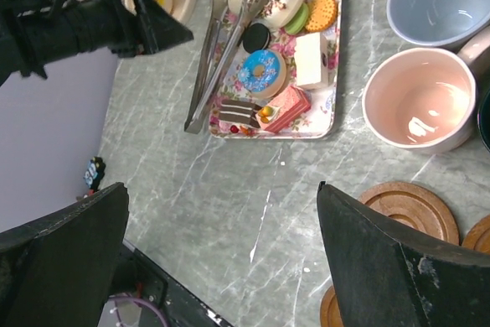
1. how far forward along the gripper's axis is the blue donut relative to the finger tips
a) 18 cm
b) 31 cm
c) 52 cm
b) 31 cm
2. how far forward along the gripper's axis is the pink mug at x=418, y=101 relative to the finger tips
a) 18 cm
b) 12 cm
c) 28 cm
a) 18 cm
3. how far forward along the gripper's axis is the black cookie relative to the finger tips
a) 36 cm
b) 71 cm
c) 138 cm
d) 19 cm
a) 36 cm
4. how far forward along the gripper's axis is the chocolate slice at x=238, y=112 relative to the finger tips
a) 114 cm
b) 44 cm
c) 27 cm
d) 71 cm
c) 27 cm
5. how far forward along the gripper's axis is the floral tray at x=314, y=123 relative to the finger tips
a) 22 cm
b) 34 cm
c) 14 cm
a) 22 cm
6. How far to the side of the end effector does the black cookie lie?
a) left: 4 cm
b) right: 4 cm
b) right: 4 cm
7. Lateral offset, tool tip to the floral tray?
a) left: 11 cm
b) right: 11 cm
b) right: 11 cm
